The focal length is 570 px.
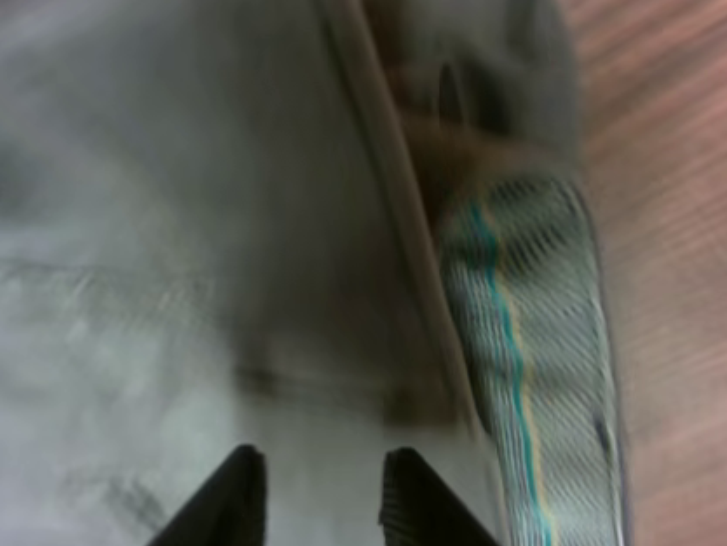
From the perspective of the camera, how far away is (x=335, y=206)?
0.143 m

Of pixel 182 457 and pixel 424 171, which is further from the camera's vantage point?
pixel 182 457

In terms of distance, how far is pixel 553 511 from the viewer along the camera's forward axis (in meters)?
0.167

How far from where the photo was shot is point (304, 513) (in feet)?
0.548

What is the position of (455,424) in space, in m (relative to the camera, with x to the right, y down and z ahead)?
(0.025, 0.042, 0.159)

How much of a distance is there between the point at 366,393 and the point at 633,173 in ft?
0.287

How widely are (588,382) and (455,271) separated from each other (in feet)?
0.162

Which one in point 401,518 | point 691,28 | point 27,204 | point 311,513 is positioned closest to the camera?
point 401,518

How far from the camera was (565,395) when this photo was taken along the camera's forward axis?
156 millimetres

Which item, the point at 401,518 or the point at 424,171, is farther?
the point at 424,171

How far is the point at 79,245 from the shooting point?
0.491 feet

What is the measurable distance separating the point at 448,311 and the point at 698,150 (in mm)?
68

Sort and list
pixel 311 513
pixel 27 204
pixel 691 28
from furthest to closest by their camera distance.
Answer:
1. pixel 311 513
2. pixel 27 204
3. pixel 691 28

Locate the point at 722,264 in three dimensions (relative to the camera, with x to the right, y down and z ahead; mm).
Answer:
(88, -2, 145)

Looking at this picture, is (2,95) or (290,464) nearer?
(2,95)

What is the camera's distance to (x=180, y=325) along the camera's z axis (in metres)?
0.156

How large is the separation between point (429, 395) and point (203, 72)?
10.2 centimetres

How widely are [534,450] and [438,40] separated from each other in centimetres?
11.1

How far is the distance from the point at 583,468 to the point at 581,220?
0.236ft

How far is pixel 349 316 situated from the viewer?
0.500 feet

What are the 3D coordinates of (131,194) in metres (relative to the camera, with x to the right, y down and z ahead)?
(-0.061, -0.021, 0.145)

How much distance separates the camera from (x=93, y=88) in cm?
13.4

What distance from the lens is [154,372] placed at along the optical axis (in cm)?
16.0
